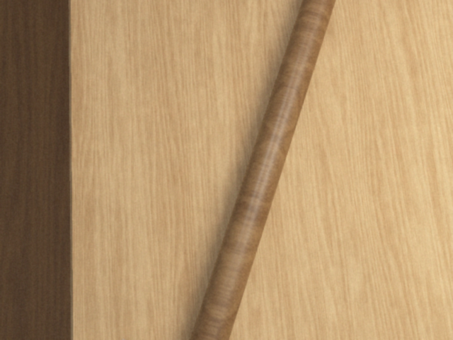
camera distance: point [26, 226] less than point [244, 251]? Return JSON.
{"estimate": false}
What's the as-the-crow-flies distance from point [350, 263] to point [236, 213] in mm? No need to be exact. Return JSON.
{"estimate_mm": 88}
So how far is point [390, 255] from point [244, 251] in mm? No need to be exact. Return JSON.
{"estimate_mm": 106}
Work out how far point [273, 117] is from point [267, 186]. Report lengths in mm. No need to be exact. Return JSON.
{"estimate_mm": 53}
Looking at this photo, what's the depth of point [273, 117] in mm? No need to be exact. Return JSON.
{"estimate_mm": 580}
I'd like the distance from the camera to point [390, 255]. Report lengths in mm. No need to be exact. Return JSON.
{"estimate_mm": 569}
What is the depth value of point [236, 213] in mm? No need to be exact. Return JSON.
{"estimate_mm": 557}
